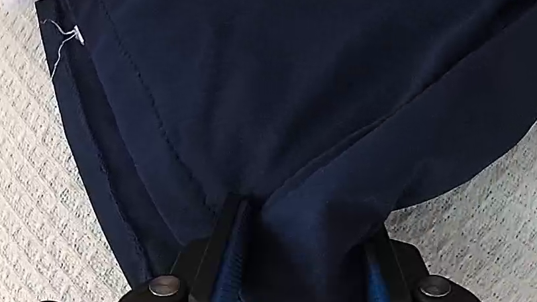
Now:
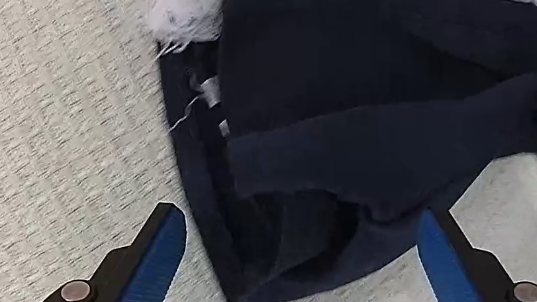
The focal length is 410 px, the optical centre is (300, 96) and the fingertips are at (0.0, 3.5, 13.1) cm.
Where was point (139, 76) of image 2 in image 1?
[32, 50]
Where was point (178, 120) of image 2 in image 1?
[54, 65]
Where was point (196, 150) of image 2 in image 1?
[71, 87]
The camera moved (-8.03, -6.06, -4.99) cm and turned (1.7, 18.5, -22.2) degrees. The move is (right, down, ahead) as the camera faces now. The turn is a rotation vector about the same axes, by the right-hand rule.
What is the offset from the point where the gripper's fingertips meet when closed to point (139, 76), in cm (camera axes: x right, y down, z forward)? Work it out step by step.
Same point in image 1: (32, 50)
Lens distortion: too large to triangulate
Depth ≈ 16.4 cm
Right of the camera ≈ -6.8 cm
Down from the camera ≈ -0.9 cm
Offset = (right, down, depth) - fingertips = (-6.8, -0.9, 16.4) - (0.0, 3.5, 13.1) = (-6.8, -4.4, 3.3) cm
Between the fingers? no
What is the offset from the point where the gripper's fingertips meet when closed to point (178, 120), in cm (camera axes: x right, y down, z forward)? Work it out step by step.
Same point in image 1: (54, 65)
Lens distortion: too large to triangulate
Depth ≈ 16.2 cm
Right of the camera ≈ -5.0 cm
Down from the camera ≈ 1.0 cm
Offset = (right, down, depth) - fingertips = (-5.0, 1.0, 16.2) - (0.0, 3.5, 13.1) = (-5.0, -2.5, 3.1) cm
Between the fingers? no
